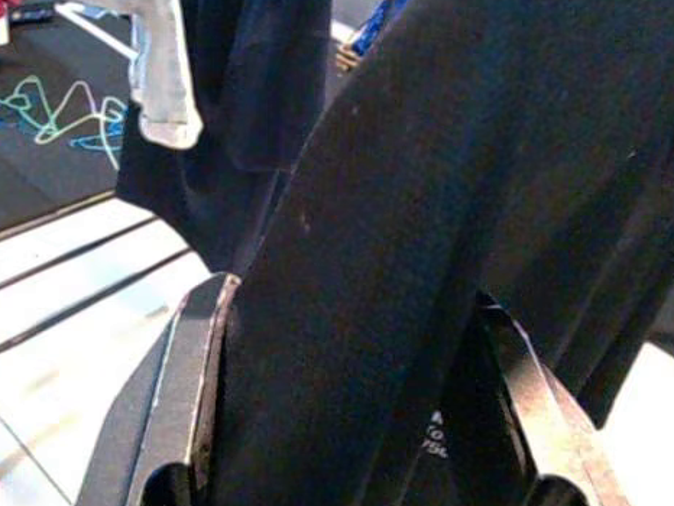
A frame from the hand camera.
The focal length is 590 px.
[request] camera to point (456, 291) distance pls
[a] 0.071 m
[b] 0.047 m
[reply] a
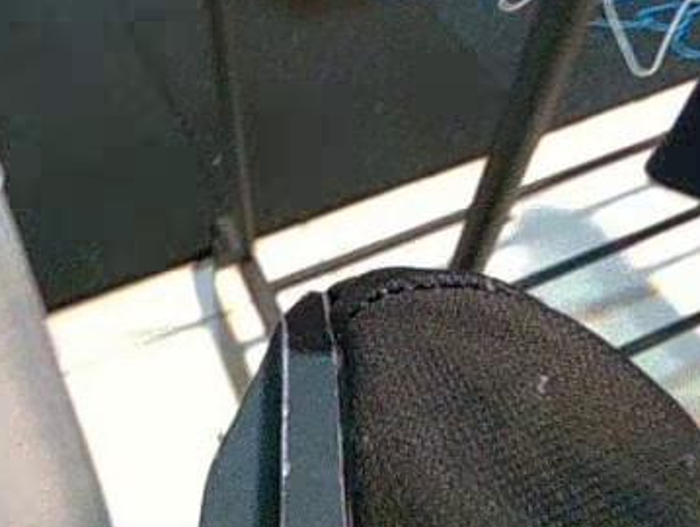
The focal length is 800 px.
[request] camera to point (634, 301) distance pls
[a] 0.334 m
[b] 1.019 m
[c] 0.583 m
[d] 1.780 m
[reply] b
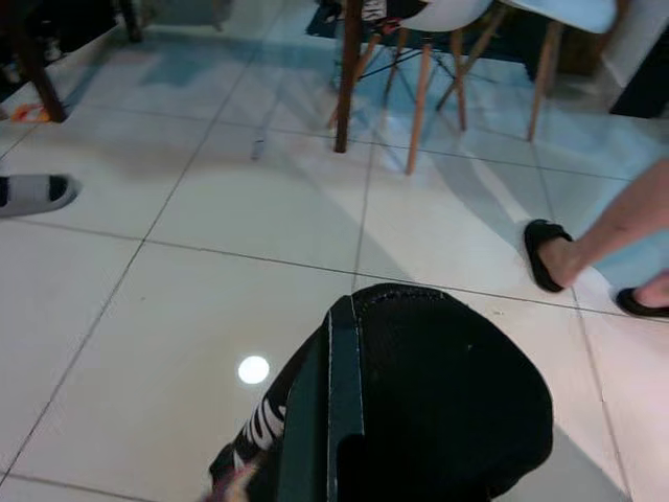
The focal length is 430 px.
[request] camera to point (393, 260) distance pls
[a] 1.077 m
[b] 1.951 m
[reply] a
